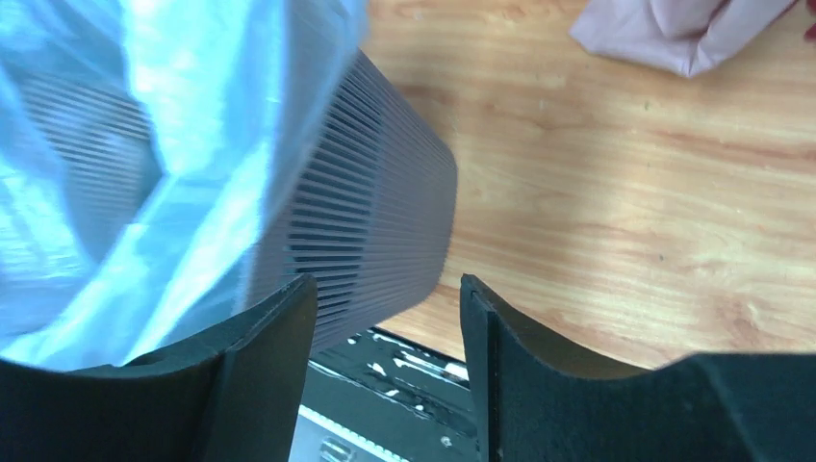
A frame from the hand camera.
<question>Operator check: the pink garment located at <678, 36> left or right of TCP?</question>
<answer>It's right for the pink garment located at <678, 36>.</answer>
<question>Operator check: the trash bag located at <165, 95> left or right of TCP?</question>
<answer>It's left for the trash bag located at <165, 95>.</answer>
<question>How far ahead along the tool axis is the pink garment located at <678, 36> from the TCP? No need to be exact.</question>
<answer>22 centimetres more.</answer>
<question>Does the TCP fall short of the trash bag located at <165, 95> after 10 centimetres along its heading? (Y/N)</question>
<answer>N</answer>
